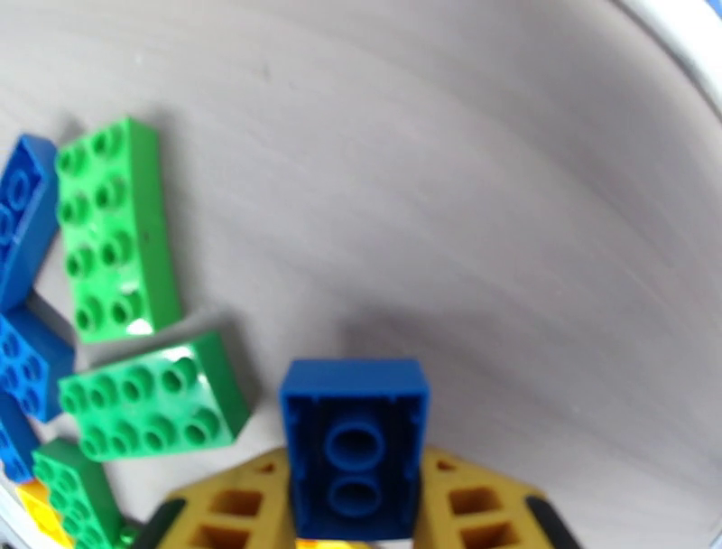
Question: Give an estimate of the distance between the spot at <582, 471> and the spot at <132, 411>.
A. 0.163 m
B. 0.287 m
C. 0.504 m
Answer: A. 0.163 m

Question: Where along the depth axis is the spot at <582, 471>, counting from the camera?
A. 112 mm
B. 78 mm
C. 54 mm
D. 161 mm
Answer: A. 112 mm

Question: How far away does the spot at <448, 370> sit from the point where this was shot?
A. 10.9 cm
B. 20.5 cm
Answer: A. 10.9 cm

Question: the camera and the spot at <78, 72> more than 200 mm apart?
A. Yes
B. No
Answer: B. No

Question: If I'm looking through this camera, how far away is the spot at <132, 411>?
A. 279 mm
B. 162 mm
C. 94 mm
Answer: C. 94 mm

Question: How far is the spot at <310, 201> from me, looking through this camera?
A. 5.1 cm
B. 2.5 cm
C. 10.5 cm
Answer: C. 10.5 cm

